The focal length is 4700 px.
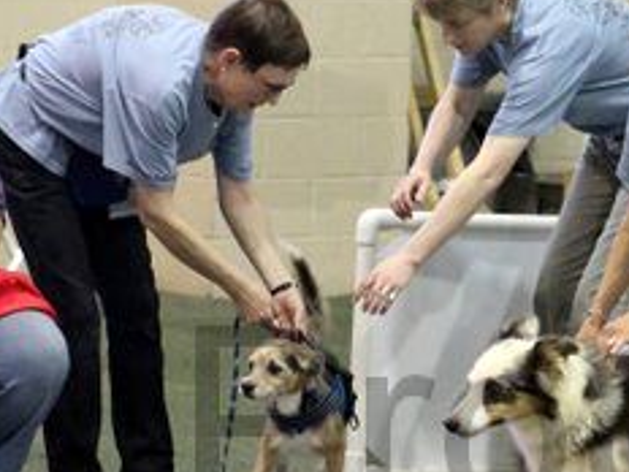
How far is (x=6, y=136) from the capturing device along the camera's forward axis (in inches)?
392

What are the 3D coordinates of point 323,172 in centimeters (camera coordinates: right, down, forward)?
(3, -22, 1604)

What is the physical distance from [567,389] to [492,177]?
1.21 metres

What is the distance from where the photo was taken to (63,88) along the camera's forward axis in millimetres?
9860

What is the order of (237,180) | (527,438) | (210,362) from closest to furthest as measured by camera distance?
(527,438)
(237,180)
(210,362)

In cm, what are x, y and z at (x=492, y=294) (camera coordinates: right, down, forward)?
(41, 14, 1091)

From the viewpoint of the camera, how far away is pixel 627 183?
932cm

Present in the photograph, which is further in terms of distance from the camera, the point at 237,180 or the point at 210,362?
the point at 210,362

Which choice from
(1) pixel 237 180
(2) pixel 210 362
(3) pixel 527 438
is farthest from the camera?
(2) pixel 210 362

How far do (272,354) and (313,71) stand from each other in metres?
6.26

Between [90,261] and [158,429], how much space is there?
16.8 inches

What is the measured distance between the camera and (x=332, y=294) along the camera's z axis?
16054 mm

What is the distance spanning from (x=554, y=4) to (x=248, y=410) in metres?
2.62

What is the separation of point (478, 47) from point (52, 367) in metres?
1.18

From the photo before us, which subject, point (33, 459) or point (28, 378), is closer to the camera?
point (28, 378)

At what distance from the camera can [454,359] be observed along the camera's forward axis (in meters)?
10.8

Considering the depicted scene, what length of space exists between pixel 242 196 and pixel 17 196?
510 millimetres

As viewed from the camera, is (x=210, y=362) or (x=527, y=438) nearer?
(x=527, y=438)

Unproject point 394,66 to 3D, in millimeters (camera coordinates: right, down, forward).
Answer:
(275, -583, 16191)

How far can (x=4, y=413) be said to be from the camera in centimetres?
915

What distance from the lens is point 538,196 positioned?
659 inches

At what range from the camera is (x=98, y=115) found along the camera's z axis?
32.2ft

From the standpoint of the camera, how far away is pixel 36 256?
32.7ft
